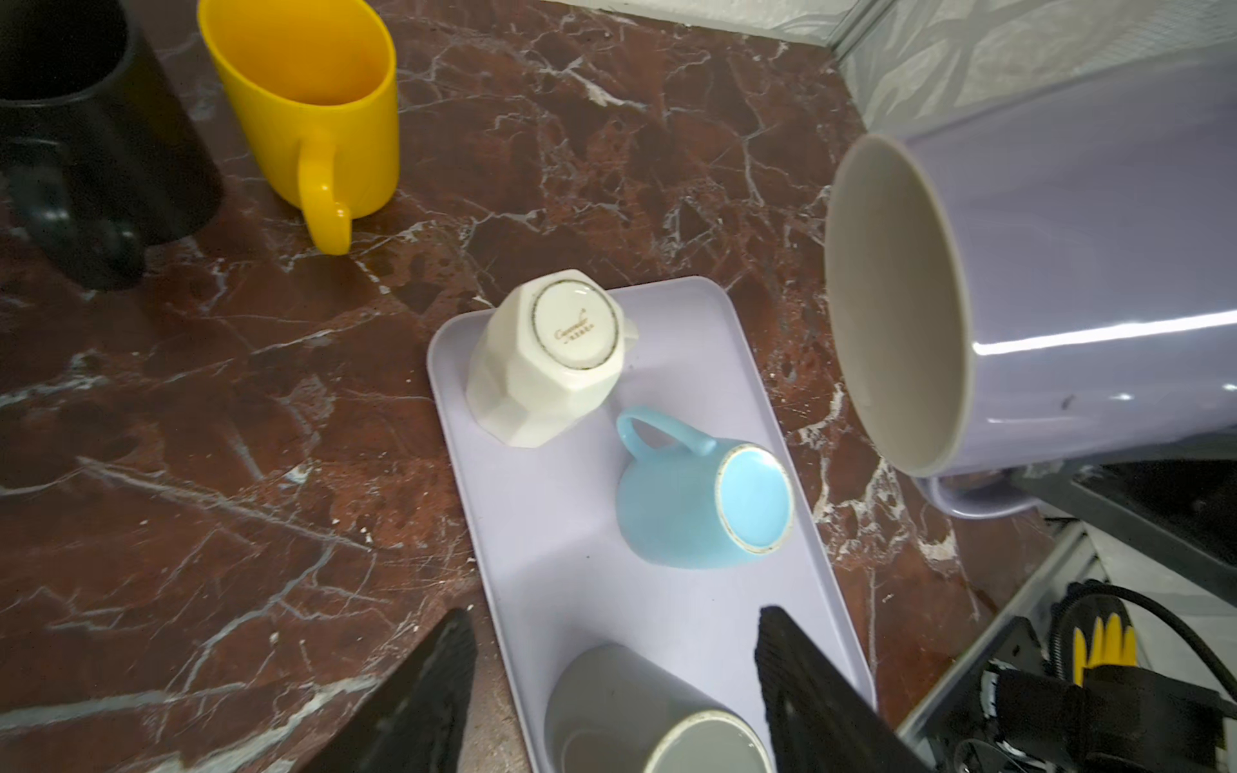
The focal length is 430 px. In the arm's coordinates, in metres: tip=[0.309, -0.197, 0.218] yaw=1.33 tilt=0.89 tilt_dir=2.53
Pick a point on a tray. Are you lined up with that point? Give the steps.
Tray: pixel (573, 594)
Going straight down, the gripper lands at: (475, 581)
Offset right in the image ≈ 0.064 m
Offset up in the image ≈ -0.009 m
Image right, in the arm's axes = (cos(yaw), sin(yaw)) = (cos(1.33), sin(1.33)) = (0.238, 0.971)
Image up, in the arm's axes = (-sin(yaw), cos(yaw)) = (-0.971, 0.238)
Move = offset right · image right + offset up · image up = 0.064 · (0.238, 0.971) + (-0.009) · (-0.971, 0.238) = (0.024, 0.060) m
Target = tip + move = (0.309, -0.197) + (0.024, 0.060) = (0.333, -0.137) m
Length of the move = √(0.024² + 0.060²) = 0.065 m
Lined up (within 0.02 m)? 0.065 ≥ 0.02, so no
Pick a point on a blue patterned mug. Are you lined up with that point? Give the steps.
Blue patterned mug: pixel (706, 500)
Going straight down, the gripper lands at: (475, 581)
Offset right in the image ≈ 0.105 m
Offset up in the image ≈ 0.040 m
Image right, in the arm's axes = (cos(yaw), sin(yaw)) = (cos(1.33), sin(1.33)) = (0.238, 0.971)
Image up, in the arm's axes = (-sin(yaw), cos(yaw)) = (-0.971, 0.238)
Move = offset right · image right + offset up · image up = 0.105 · (0.238, 0.971) + 0.040 · (-0.971, 0.238) = (-0.014, 0.111) m
Target = tip + move = (0.309, -0.197) + (-0.014, 0.111) = (0.295, -0.086) m
Length of the move = √((-0.014)² + 0.111²) = 0.112 m
Lined up (within 0.02 m)? 0.112 ≥ 0.02, so no
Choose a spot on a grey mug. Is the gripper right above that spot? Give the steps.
Grey mug: pixel (1033, 223)
Going straight down, the gripper lands at: (475, 581)
Offset right in the image ≈ 0.053 m
Offset up in the image ≈ 0.069 m
Image right, in the arm's axes = (cos(yaw), sin(yaw)) = (cos(1.33), sin(1.33)) = (0.238, 0.971)
Image up, in the arm's axes = (-sin(yaw), cos(yaw)) = (-0.971, 0.238)
Move = offset right · image right + offset up · image up = 0.053 · (0.238, 0.971) + 0.069 · (-0.971, 0.238) = (-0.054, 0.068) m
Target = tip + move = (0.309, -0.197) + (-0.054, 0.068) = (0.255, -0.129) m
Length of the move = √((-0.054)² + 0.068²) = 0.087 m
Lined up (within 0.02 m)? 0.087 ≥ 0.02, so no
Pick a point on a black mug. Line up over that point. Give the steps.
Black mug: pixel (109, 172)
Going straight down, the gripper lands at: (475, 581)
Offset right in the image ≈ -0.193 m
Offset up in the image ≈ 0.176 m
Image right, in the arm's axes = (cos(yaw), sin(yaw)) = (cos(1.33), sin(1.33)) = (0.238, 0.971)
Image up, in the arm's axes = (-sin(yaw), cos(yaw)) = (-0.971, 0.238)
Move = offset right · image right + offset up · image up = -0.193 · (0.238, 0.971) + 0.176 · (-0.971, 0.238) = (-0.217, -0.146) m
Target = tip + move = (0.309, -0.197) + (-0.217, -0.146) = (0.092, -0.343) m
Length of the move = √((-0.217)² + (-0.146)²) = 0.262 m
Lined up to begin with (within 0.02 m)? 0.262 ≥ 0.02, so no
